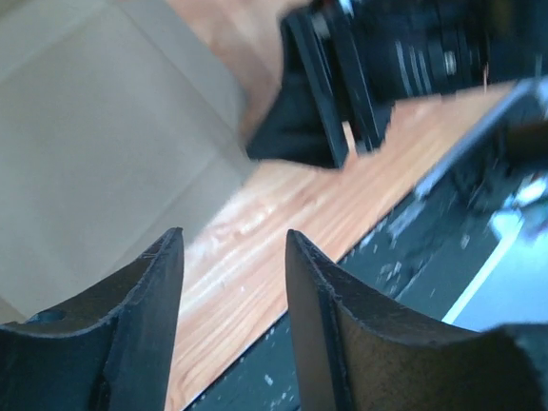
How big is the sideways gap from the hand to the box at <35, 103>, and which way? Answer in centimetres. left: 13 cm
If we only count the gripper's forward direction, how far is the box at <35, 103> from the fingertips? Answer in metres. 0.13 m
